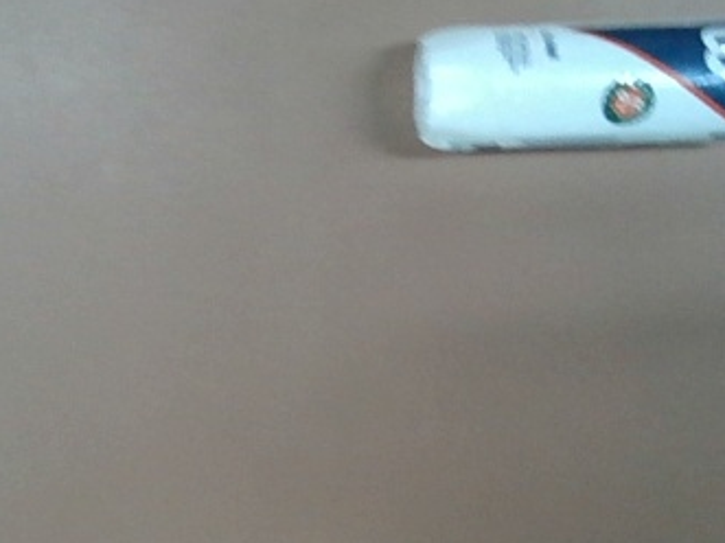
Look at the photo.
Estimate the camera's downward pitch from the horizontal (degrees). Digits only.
80
